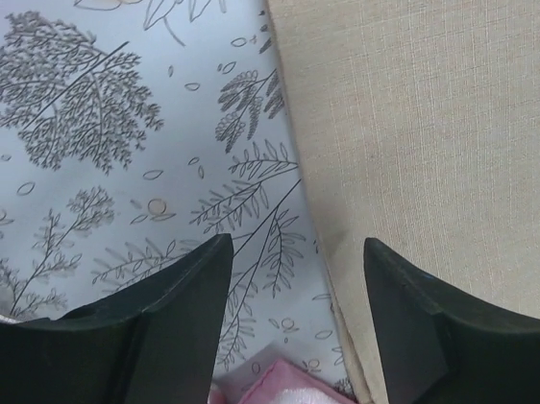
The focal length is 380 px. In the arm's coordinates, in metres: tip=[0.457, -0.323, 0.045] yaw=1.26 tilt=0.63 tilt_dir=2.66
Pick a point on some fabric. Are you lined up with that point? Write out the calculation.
Fabric: pixel (452, 87)
Spot straight below the gripper: (291, 227)
Offset right in the image ≈ 0.068 m
Offset up in the image ≈ 0.061 m
Image right, in the arm's axes = (cos(yaw), sin(yaw)) = (cos(1.26), sin(1.26)) = (0.306, 0.952)
Image up, in the arm's axes = (-sin(yaw), cos(yaw)) = (-0.952, 0.306)
Move = offset right × image right + offset up × image up = 0.068 × (0.306, 0.952) + 0.061 × (-0.952, 0.306) = (-0.037, 0.083) m
New position = tip + move = (0.457, -0.323) + (-0.037, 0.083) = (0.420, -0.240) m
Length of the move = √((-0.037)² + 0.083²) = 0.091 m
Lined up (within 0.02 m)? 0.091 ≥ 0.02, so no
